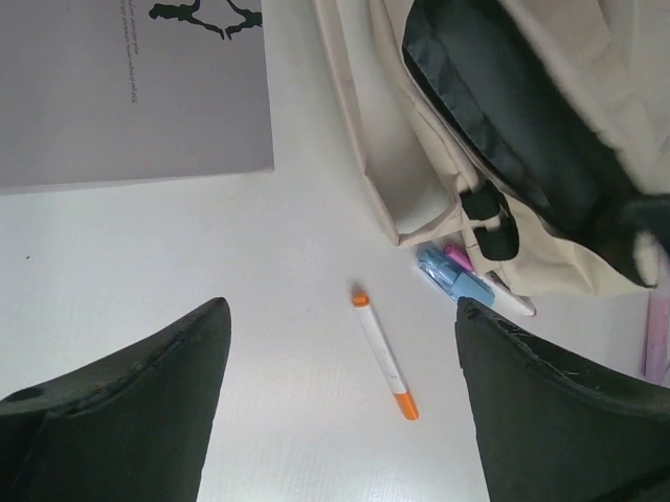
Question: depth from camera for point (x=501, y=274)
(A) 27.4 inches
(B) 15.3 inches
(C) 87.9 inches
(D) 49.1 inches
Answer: (B) 15.3 inches

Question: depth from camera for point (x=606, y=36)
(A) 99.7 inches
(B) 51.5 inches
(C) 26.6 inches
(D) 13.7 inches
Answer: (D) 13.7 inches

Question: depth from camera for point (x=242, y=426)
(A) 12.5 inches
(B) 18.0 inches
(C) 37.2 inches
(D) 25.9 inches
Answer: (A) 12.5 inches

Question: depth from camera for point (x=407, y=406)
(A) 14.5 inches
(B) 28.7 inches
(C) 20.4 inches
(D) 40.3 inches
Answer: (A) 14.5 inches

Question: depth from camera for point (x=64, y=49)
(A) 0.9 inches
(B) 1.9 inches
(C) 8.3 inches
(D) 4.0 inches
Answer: (C) 8.3 inches

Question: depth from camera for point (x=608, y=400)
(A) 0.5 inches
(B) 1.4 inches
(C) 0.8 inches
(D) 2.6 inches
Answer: (D) 2.6 inches

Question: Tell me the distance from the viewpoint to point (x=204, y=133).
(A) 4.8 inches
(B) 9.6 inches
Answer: (B) 9.6 inches

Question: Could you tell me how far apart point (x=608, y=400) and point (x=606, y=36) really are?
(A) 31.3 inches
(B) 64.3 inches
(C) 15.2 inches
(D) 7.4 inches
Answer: (C) 15.2 inches

